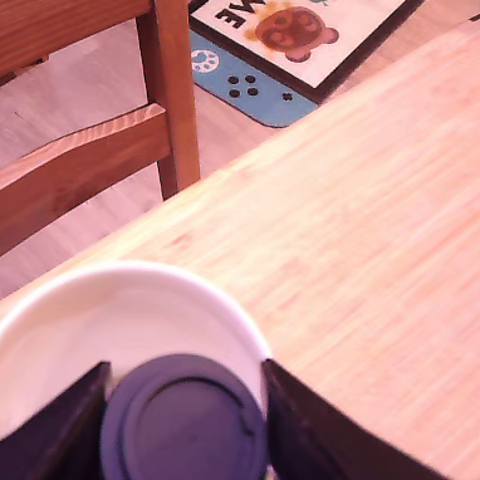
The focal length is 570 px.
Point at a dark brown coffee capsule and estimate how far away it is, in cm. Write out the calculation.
Pixel: (184, 449)
Edges: (99, 449), (267, 449)
Size in pixels = 267 − 99 = 168 px
Physical size ≈ 3.2 cm
Depth = focal length × physical size / size in pixels = 570 × 3.2 / 168 = 10.9 cm
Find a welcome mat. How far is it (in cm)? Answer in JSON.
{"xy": [314, 3], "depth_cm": 143.2}
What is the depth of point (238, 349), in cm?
16.0
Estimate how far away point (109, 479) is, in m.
0.106
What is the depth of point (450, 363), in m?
0.231
